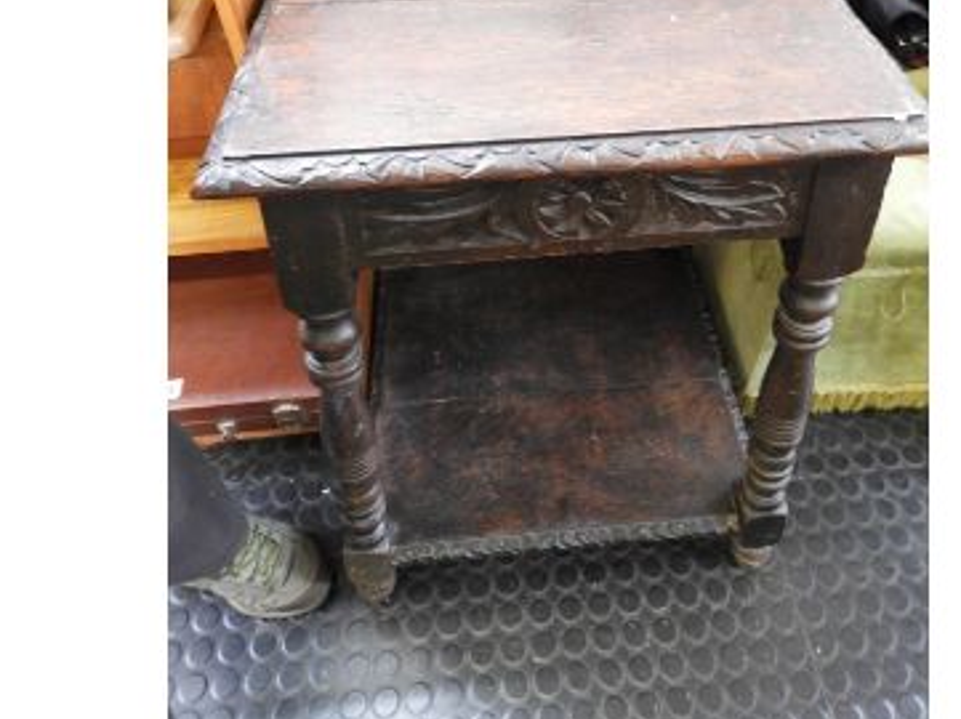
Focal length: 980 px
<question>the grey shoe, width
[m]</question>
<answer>about 0.114 m</answer>
